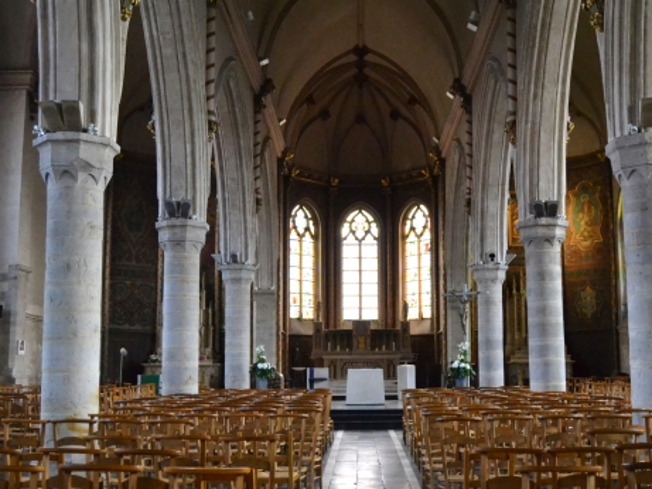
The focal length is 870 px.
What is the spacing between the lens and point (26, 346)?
22.8 metres

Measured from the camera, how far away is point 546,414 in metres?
8.39

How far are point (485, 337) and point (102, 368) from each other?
12372 mm

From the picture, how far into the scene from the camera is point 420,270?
1496 inches

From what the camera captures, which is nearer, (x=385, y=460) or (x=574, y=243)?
(x=385, y=460)

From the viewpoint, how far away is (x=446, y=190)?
33.5 m

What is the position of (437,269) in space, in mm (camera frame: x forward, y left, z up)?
(34737, -4476, -991)

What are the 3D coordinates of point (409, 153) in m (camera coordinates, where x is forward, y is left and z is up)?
(39.00, -3.74, 4.08)

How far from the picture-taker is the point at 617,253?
98.2 ft

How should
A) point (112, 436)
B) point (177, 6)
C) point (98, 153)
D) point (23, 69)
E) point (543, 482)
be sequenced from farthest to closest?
1. point (23, 69)
2. point (177, 6)
3. point (98, 153)
4. point (112, 436)
5. point (543, 482)

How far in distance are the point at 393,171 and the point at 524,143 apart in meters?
21.5

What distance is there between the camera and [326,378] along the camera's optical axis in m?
27.8

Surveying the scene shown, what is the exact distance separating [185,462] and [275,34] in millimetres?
23195

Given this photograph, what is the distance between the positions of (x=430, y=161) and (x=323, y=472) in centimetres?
2576

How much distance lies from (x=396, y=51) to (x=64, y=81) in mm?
23232

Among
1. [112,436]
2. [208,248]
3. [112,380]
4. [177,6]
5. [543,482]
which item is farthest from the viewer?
[208,248]

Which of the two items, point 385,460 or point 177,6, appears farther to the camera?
point 177,6

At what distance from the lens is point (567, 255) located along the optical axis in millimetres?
31605

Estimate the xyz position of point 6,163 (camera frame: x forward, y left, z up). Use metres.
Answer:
(22.59, 8.08, 2.05)

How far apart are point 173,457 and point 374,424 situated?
47.0 ft

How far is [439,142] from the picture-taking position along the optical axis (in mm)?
33517

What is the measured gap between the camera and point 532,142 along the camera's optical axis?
1783 cm

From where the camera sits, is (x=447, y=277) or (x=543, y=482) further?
(x=447, y=277)
